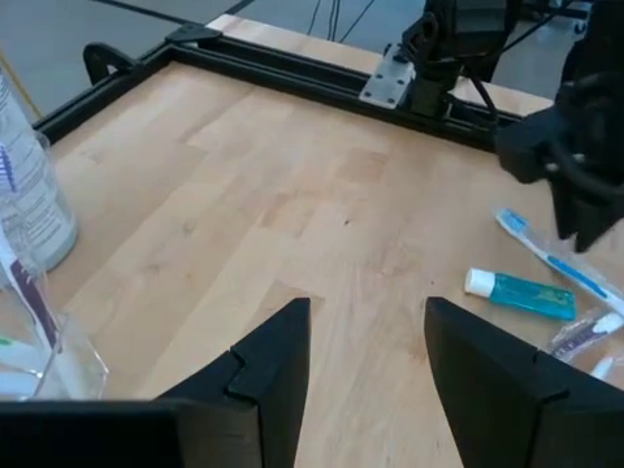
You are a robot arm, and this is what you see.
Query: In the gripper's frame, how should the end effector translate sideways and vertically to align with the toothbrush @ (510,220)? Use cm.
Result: 17.7 centimeters right, then 7.5 centimeters down
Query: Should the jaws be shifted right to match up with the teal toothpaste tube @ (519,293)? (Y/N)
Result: Y
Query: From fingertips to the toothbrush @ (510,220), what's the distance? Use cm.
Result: 37.2 centimeters
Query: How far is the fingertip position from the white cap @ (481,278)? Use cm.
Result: 29.1 centimeters
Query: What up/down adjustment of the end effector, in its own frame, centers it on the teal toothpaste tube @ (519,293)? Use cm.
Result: 11.3 centimeters down
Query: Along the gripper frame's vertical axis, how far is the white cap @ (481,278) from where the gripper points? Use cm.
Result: 10.5 centimeters down
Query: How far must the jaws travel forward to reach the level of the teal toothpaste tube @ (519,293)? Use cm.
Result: 22.9 centimeters
